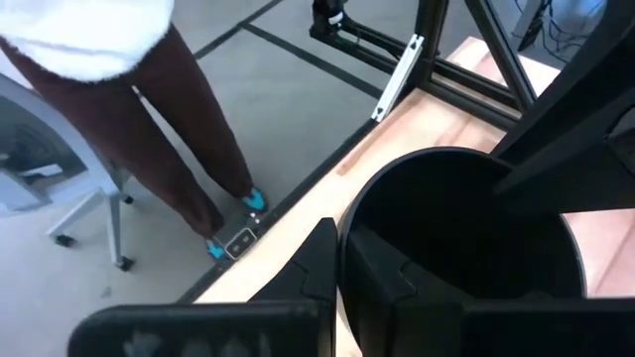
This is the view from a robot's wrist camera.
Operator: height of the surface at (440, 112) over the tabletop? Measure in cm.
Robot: Approx. 0.0 centimeters.
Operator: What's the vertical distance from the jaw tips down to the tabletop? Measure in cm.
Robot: Approx. 34.6 centimeters.
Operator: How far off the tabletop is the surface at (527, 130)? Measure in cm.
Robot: Approx. 35.9 centimeters.
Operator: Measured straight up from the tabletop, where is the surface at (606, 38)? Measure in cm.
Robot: Approx. 38.1 centimeters.
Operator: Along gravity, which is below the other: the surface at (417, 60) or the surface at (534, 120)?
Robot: The surface at (417, 60).
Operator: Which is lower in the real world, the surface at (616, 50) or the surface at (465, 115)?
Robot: The surface at (465, 115).
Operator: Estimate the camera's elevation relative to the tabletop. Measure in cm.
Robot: Approx. 44.9 centimeters.
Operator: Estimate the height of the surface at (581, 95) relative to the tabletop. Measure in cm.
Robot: Approx. 37.0 centimeters.
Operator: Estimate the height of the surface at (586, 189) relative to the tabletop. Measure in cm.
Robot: Approx. 36.3 centimeters.
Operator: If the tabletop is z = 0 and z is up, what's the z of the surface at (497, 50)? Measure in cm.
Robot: Approx. 13.1 centimeters.
